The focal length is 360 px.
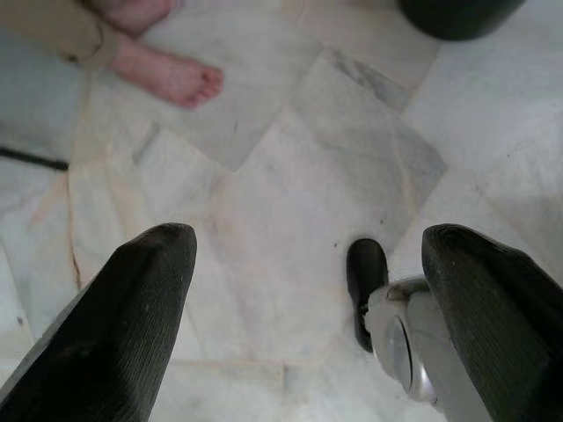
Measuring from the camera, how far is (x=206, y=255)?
26.28 inches

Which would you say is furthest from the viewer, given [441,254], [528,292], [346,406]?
[346,406]

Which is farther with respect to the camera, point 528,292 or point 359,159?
point 359,159

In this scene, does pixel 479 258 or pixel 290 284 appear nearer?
pixel 479 258

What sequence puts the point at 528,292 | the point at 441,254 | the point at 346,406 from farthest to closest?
the point at 346,406 → the point at 441,254 → the point at 528,292

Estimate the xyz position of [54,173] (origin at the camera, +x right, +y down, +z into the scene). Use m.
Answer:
(-0.478, -0.078, 0.728)

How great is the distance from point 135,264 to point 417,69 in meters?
0.707

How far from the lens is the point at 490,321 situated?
69mm

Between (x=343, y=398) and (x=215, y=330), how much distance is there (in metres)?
0.257

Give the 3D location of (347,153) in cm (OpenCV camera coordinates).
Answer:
(11.4, -10.7, 65.6)

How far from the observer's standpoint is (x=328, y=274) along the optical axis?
641 mm

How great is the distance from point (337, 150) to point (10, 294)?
70.7 centimetres

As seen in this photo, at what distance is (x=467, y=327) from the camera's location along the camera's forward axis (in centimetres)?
7.8

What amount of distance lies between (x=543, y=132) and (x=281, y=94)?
478 mm

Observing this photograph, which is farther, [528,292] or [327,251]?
[327,251]

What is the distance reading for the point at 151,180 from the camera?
69.4cm

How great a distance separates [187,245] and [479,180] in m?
0.655

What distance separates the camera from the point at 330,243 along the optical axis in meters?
0.645

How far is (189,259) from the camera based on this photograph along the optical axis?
9.8 centimetres

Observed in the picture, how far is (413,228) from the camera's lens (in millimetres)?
634

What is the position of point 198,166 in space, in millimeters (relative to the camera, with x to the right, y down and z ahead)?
(-169, -86, 685)

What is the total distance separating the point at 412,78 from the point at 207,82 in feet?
1.273

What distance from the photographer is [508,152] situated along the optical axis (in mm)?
632
